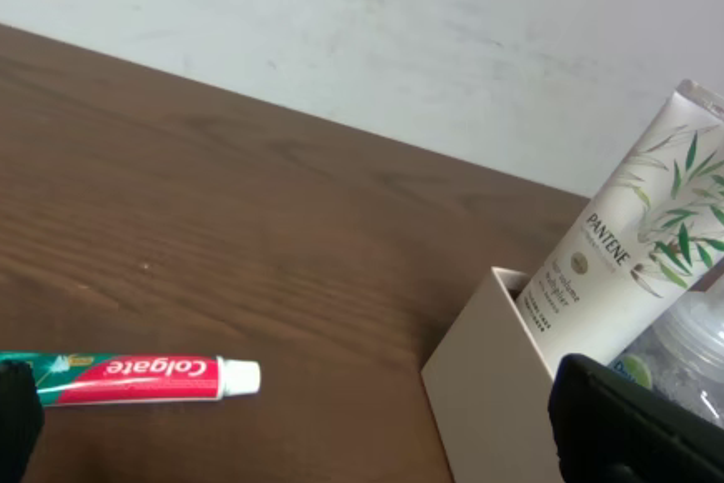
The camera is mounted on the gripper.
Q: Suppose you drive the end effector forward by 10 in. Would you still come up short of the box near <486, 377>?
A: no
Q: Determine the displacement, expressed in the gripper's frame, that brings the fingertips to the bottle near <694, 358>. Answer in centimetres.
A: 18.3 cm right, 9.7 cm down, 11.1 cm forward
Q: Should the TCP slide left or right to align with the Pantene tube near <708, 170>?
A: right
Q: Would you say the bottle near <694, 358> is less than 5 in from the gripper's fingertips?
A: no
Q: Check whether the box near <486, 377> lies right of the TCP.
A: yes
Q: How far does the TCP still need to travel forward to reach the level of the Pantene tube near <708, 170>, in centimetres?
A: ~11.9 cm
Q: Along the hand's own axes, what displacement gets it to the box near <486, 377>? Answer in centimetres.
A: 10.4 cm right, 13.1 cm down, 13.4 cm forward
